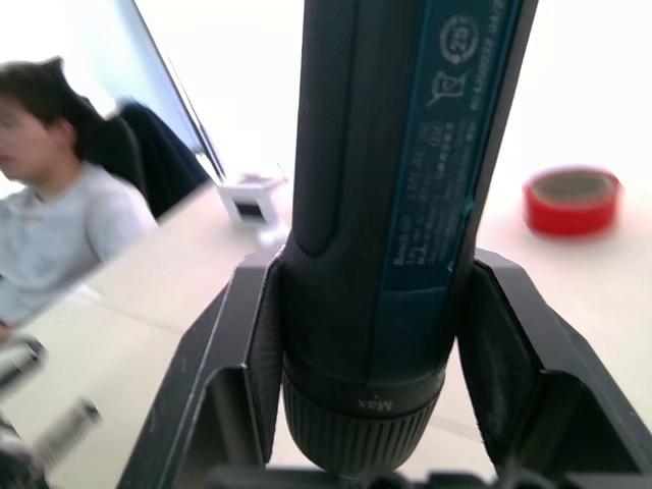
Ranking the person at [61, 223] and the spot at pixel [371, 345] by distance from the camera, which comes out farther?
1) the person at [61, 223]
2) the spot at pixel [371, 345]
1)
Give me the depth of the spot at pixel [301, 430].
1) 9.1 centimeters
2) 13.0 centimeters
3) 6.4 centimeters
1)
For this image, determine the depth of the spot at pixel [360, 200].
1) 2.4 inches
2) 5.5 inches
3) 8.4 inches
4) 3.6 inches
1)
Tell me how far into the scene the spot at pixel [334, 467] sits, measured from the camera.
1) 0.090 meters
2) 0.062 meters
1)
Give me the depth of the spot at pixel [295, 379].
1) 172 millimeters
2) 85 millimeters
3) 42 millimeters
2)
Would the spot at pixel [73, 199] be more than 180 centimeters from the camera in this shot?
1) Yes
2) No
2)
